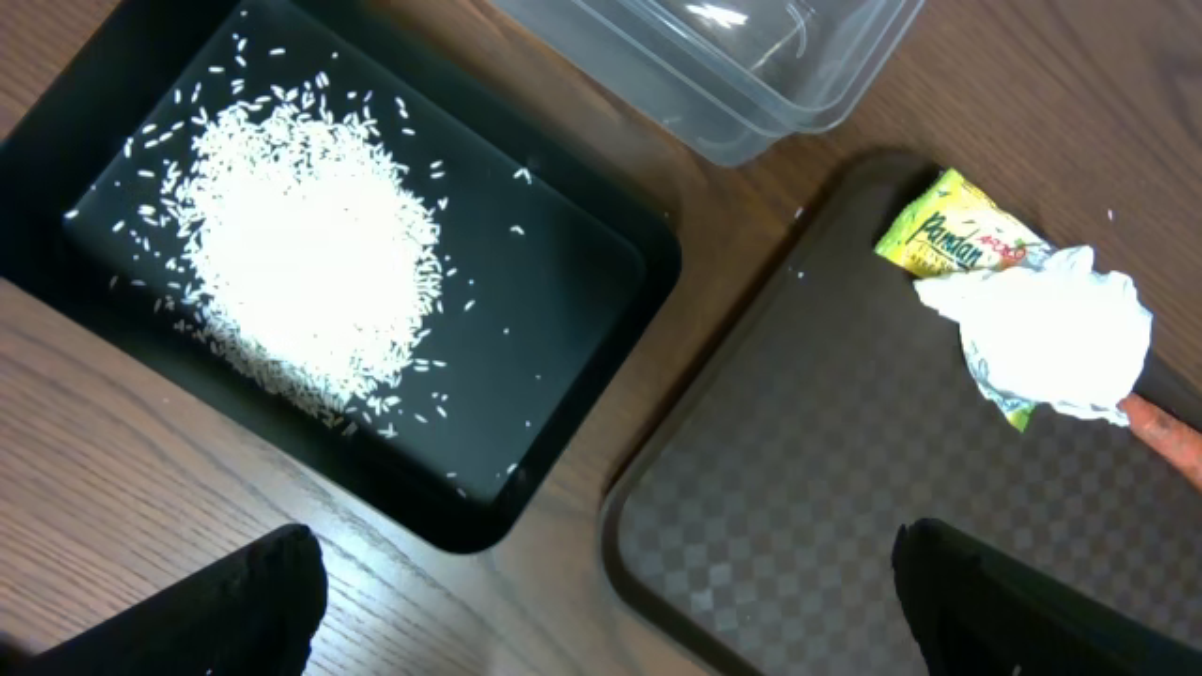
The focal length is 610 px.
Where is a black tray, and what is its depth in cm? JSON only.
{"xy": [562, 263], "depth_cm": 32.5}
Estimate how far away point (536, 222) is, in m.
0.324
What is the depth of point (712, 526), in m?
0.333
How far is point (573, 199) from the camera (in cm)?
32.6
